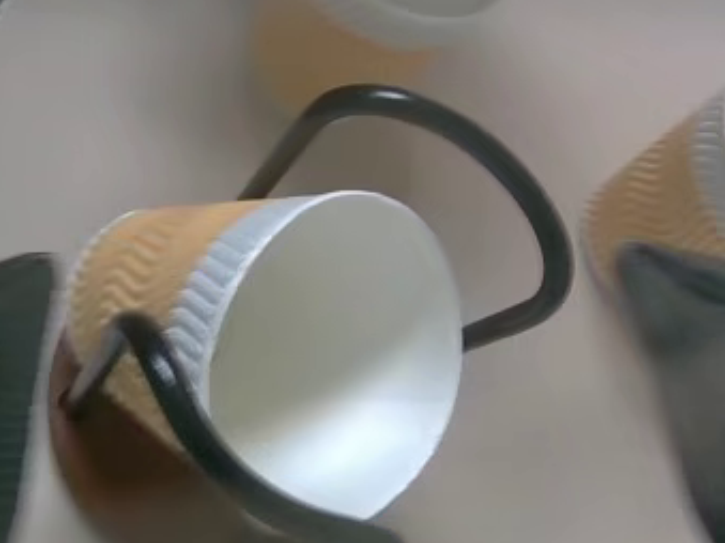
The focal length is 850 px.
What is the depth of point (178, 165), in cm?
28.1
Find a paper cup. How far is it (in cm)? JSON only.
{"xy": [353, 388], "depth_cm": 19.3}
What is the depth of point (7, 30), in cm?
28.1
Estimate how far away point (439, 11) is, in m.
0.25
